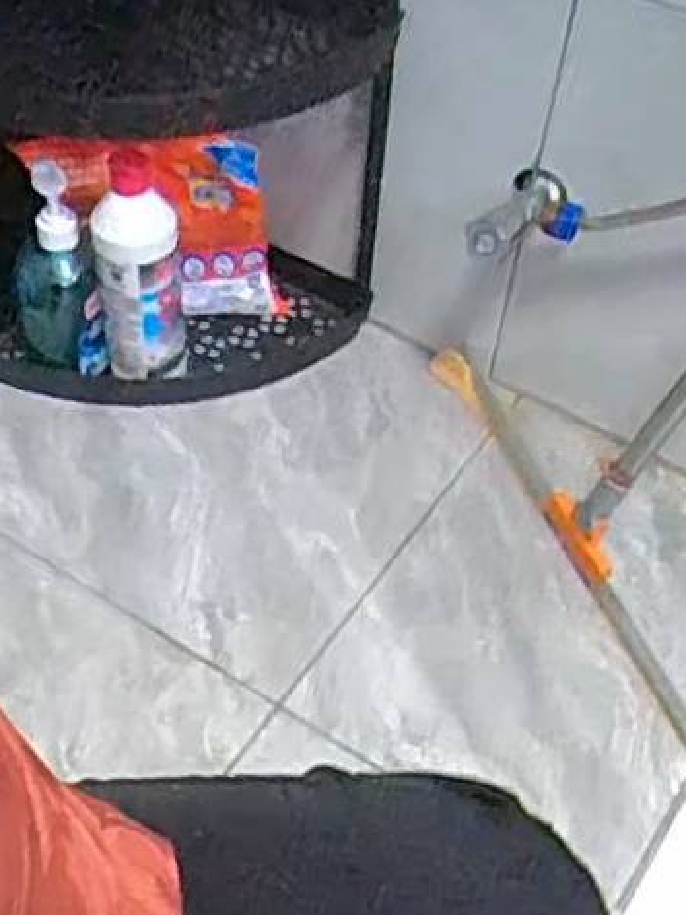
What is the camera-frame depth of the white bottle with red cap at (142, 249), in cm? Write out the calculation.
Opposite edges: (125, 146), (148, 378)
Real size parallel to the image plane ≈ 18.1 cm
Apparent size = √((148 − 125)² + (378 − 146)²) = 233 px
Focal length ≈ 1140 px
Depth = focal length × real size / apparent size = 1140 × 18.1 / 233 = 88.6 cm
